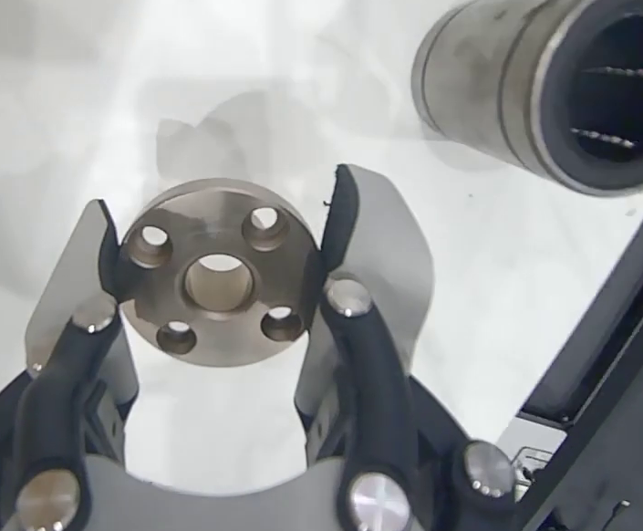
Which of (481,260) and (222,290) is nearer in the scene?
(222,290)

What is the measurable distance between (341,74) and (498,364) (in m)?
0.155

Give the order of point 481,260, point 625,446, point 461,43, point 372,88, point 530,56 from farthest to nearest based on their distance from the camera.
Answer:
point 625,446, point 481,260, point 372,88, point 461,43, point 530,56

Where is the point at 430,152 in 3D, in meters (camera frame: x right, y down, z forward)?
(0.042, -0.044, 0.176)

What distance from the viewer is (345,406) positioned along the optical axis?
0.080 meters

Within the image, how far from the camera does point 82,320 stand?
8.2 centimetres

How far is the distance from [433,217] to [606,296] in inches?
34.55

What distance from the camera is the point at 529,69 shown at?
0.330 ft

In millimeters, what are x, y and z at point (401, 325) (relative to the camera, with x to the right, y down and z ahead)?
(16, 12, 97)

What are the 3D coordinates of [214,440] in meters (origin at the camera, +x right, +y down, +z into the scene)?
(-0.056, 0.090, 0.227)

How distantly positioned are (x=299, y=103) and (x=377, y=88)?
0.030m

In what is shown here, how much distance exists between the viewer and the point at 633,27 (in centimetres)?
10.8

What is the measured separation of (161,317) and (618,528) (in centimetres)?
72.5

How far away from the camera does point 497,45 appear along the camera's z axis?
4.38 inches

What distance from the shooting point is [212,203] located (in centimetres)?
10.4

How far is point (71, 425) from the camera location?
6.6cm

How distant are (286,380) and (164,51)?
15.7 cm

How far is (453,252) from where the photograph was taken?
19.7 cm

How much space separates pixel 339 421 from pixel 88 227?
75 mm

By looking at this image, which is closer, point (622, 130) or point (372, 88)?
point (622, 130)

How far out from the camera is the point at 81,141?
0.151m

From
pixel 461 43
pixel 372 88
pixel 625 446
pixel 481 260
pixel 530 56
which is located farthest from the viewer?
pixel 625 446
